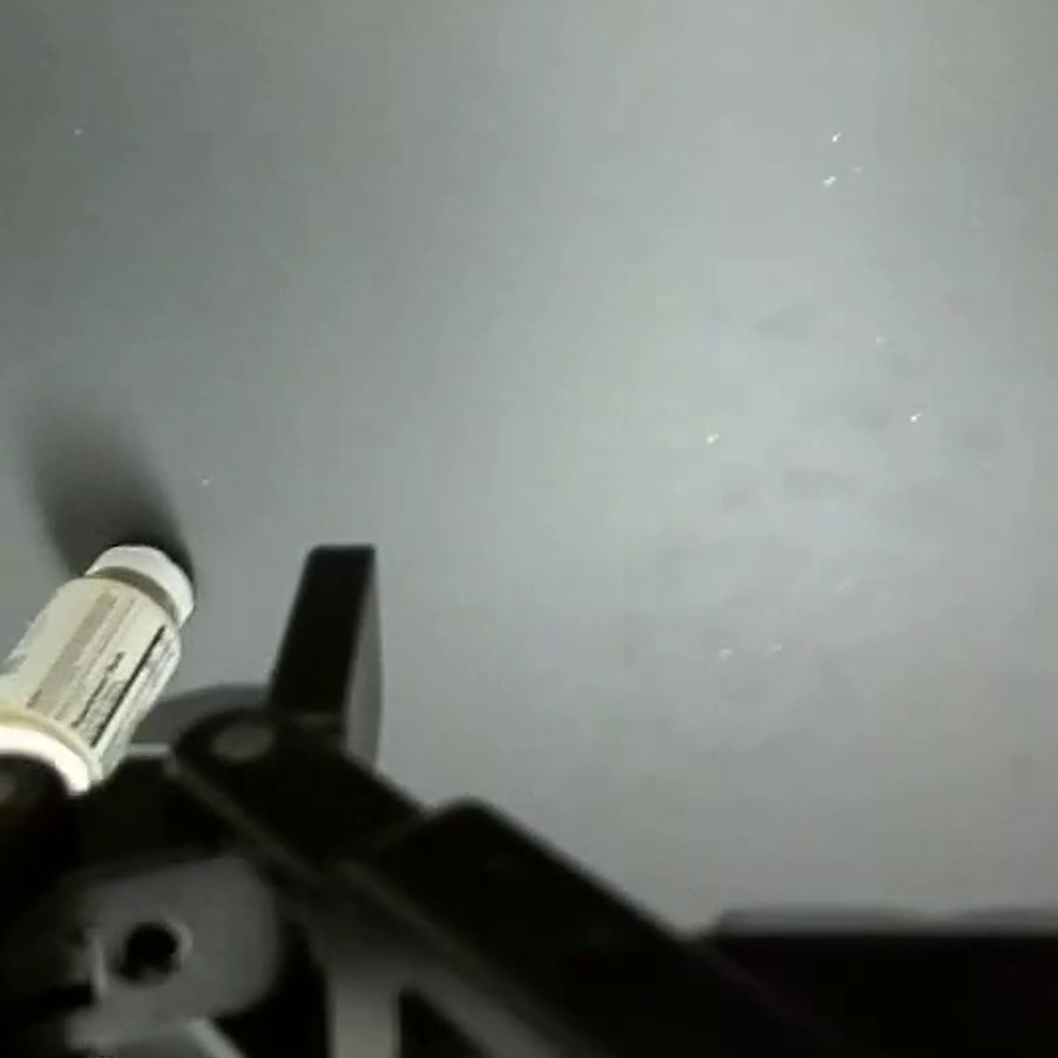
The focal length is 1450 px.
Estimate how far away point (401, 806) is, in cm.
10.2
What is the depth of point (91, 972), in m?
0.11
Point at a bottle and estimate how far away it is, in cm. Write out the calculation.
Location: (74, 670)
Opposite edges: (24, 631), (142, 717)
Size in pixels = √((142 - 24)² + (717 - 631)²) = 146 px
Actual size ≈ 4.9 cm
Depth = focal length · actual size / size in pixels = 1450 · 4.9 / 146 = 48.7 cm
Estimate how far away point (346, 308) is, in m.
0.48
